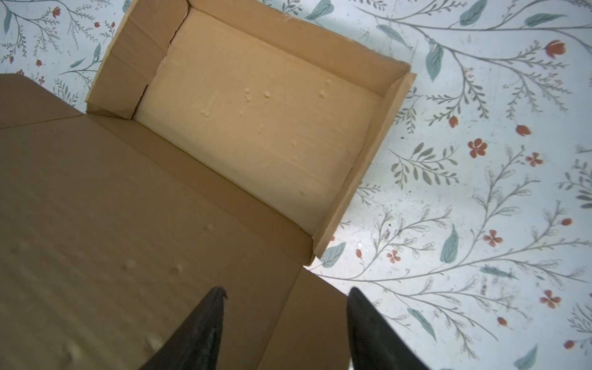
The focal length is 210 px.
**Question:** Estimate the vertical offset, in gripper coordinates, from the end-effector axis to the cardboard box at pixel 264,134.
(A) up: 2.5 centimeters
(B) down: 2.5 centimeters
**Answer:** (A) up: 2.5 centimeters

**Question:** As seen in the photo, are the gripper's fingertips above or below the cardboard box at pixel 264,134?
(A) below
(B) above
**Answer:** (A) below

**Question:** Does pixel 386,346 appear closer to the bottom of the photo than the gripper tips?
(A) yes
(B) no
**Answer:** (A) yes

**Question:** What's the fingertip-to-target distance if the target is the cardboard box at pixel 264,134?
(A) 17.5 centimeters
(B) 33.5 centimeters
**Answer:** (A) 17.5 centimeters

